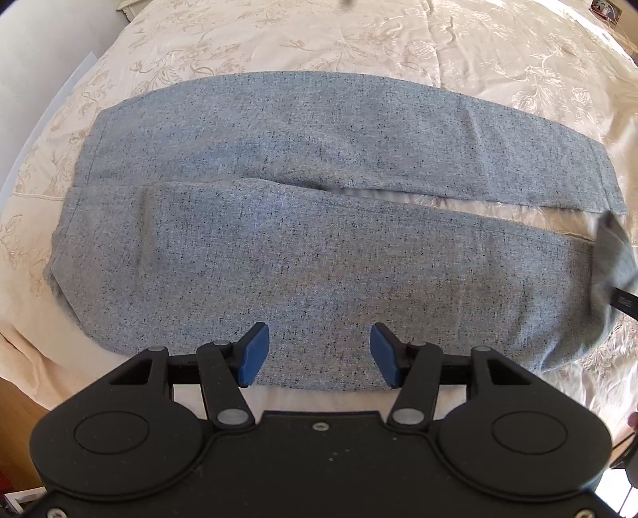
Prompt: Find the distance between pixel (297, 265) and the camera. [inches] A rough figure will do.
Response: 11in

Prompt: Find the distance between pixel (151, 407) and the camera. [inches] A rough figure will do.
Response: 2in

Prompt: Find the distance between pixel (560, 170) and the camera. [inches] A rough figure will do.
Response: 12in

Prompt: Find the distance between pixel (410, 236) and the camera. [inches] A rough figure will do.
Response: 11in

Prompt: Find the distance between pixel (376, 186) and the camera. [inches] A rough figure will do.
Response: 11in

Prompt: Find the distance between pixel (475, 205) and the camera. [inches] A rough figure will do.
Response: 12in

